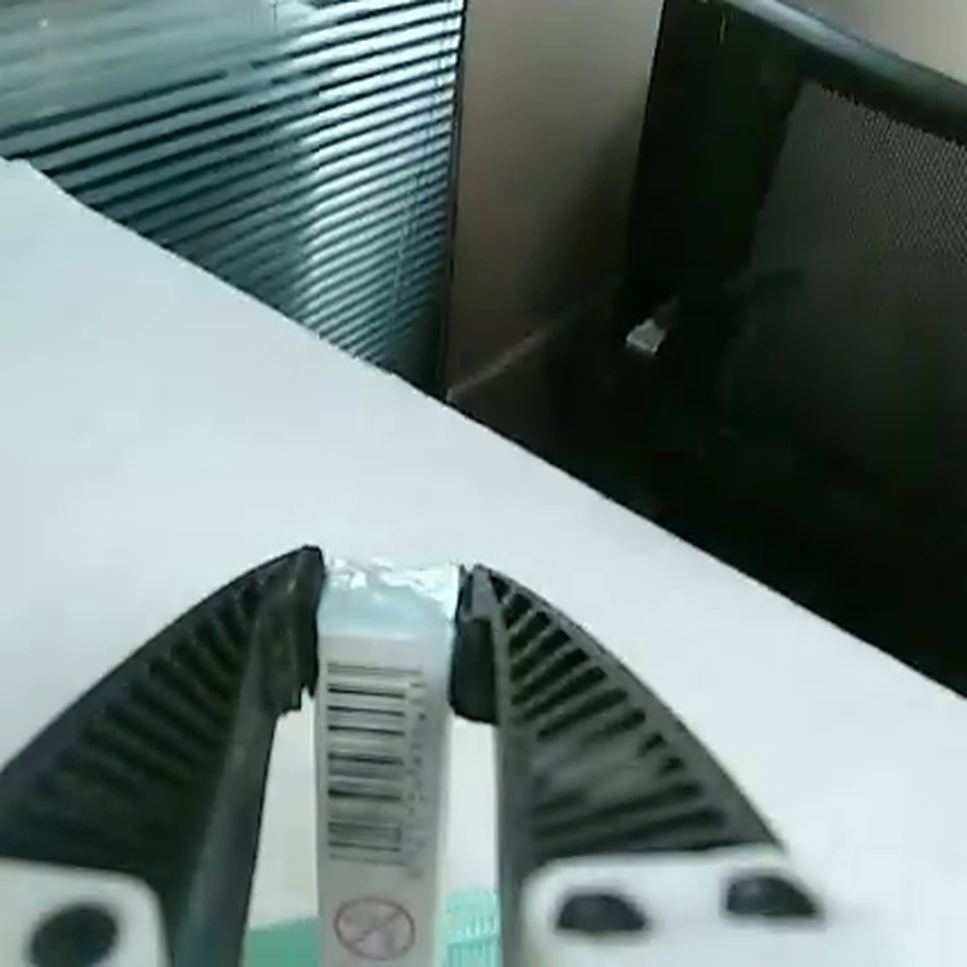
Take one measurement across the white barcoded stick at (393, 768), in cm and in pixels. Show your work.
Actual size ≈ 1.7 cm
Edge pixels: (316, 766), (447, 770)
Size in pixels = √((447 − 316)² + (770 − 766)²) = 131 px
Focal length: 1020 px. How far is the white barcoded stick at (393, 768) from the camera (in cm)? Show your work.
Depth = focal length × actual size / size in pixels = 1020 × 1.7 / 131 = 13.2 cm
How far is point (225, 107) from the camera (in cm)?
93.4
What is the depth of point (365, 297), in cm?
122.7
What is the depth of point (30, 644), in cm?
41.5
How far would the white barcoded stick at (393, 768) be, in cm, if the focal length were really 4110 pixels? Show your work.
Depth = focal length × actual size / size in pixels = 4110 × 1.7 / 131 = 53.3 cm
